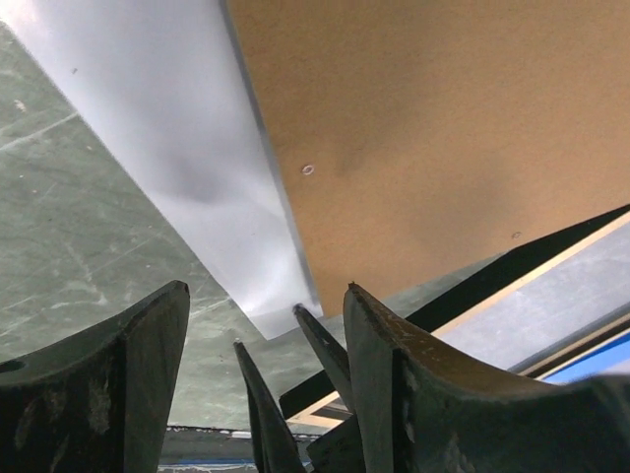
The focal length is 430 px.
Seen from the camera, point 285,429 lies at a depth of 210 millimetres.
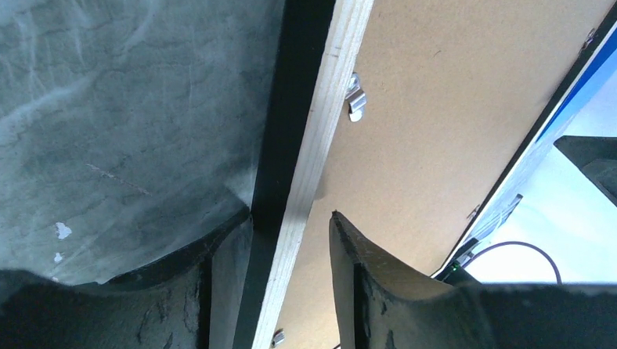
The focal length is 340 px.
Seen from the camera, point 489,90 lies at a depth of 220 millimetres.
